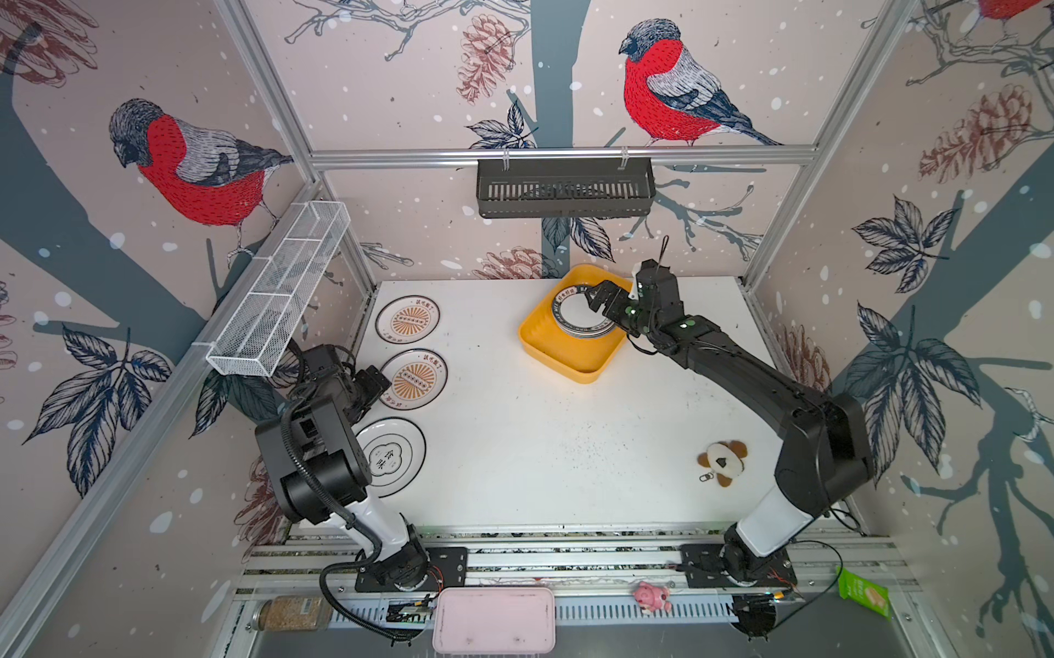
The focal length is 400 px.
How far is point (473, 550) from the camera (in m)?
0.776
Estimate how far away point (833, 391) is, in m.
0.916
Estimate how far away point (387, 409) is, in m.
0.949
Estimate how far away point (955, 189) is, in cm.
62.5
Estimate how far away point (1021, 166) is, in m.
0.540
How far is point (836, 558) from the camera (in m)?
0.673
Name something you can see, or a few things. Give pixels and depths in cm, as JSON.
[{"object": "pink pig toy", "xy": [651, 599], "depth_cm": 69.0}, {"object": "black hanging wire basket", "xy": [505, 188], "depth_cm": 95.1}, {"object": "white wire mesh shelf", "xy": [280, 280], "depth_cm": 80.8}, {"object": "green snack packet", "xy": [877, 597], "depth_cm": 70.3}, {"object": "brown white plush toy", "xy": [725, 459], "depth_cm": 84.4}]
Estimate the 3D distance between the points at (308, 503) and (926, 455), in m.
0.960
